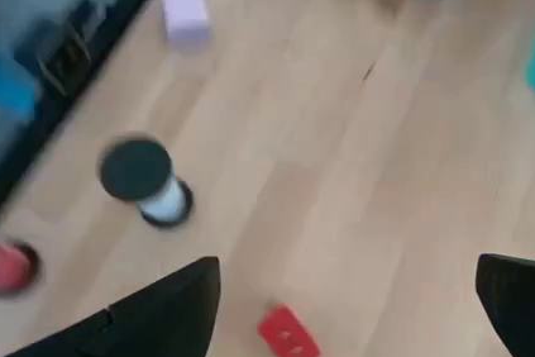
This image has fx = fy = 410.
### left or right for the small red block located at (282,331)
Left, that's it.

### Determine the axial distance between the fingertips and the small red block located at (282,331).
7.3 inches forward.

